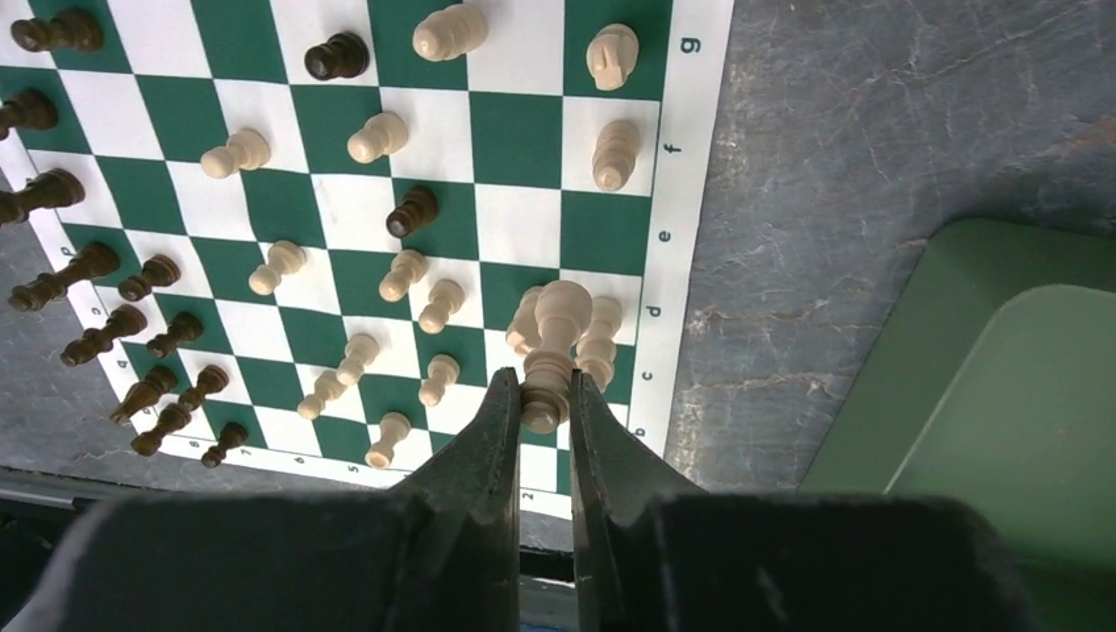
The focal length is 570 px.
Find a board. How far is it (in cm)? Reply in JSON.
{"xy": [195, 75], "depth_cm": 23.4}
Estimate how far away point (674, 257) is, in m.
0.242
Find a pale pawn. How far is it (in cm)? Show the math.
Position in the image: (242, 154)
Edges: (203, 172), (264, 141)
Span in pixels = sqrt((264 - 203)^2 + (172 - 141)^2) = 68 px
True span: about 2.9 cm
Distance = focal length * true span / span in pixels = 570 * 2.9 / 68 = 24.3 cm
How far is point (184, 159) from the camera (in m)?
0.256
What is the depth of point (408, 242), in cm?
26.0
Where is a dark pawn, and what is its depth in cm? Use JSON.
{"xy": [334, 59], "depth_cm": 20.0}
